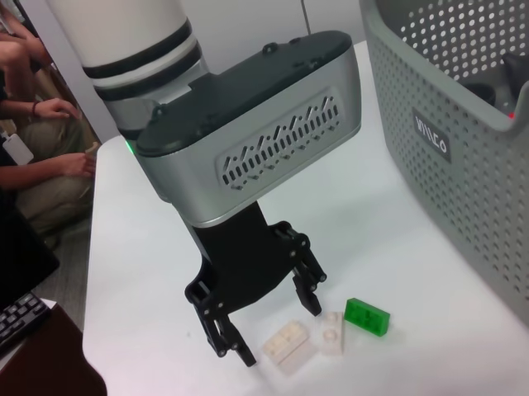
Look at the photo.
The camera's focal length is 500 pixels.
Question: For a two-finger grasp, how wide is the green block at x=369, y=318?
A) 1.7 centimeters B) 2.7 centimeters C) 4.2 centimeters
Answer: A)

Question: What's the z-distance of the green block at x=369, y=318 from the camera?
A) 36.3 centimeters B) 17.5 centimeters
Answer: A)

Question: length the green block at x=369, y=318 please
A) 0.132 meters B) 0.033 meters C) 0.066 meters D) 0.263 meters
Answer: B)

